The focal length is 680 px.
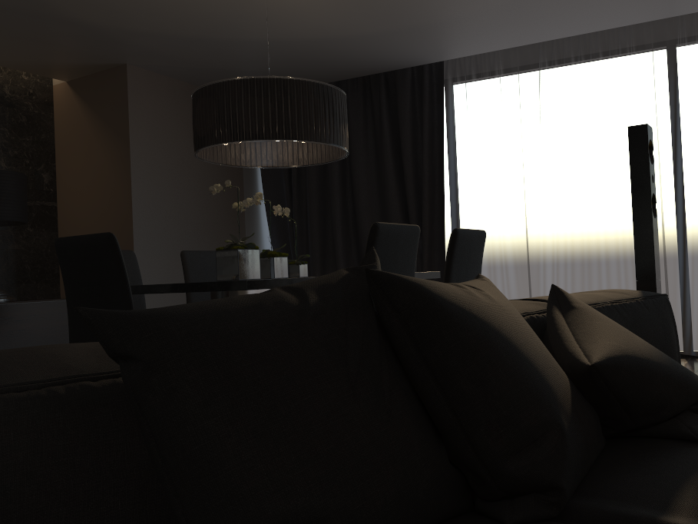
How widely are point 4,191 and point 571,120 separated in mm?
4315

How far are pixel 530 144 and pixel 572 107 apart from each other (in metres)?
0.45

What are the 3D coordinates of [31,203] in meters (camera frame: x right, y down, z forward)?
(-2.60, -0.48, 5.84)

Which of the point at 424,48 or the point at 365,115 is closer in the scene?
the point at 424,48

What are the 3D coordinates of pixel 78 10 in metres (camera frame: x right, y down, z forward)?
(-1.68, -1.58, 4.42)

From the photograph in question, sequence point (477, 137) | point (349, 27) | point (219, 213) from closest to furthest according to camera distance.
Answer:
1. point (349, 27)
2. point (477, 137)
3. point (219, 213)

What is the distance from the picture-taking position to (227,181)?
11.3 ft

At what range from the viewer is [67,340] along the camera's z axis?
5.26m

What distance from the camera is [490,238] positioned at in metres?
5.82

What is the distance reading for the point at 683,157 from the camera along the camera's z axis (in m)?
4.96

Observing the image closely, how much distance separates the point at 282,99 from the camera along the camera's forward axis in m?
3.26

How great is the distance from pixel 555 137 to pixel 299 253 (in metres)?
2.59

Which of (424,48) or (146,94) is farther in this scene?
(146,94)

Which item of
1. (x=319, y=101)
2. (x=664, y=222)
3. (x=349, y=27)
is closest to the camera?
(x=319, y=101)

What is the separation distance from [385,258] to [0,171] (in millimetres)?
3514

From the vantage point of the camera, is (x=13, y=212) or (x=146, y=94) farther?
(x=146, y=94)

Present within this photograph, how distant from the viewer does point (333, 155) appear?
3.72 m

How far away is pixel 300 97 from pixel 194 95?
0.57m

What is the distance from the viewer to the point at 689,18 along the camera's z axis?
197 inches

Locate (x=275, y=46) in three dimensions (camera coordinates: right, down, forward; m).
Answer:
(-0.55, -1.61, 5.13)

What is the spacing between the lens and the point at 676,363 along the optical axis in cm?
125

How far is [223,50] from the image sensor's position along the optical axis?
520cm

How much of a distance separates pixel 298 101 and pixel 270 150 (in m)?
0.35
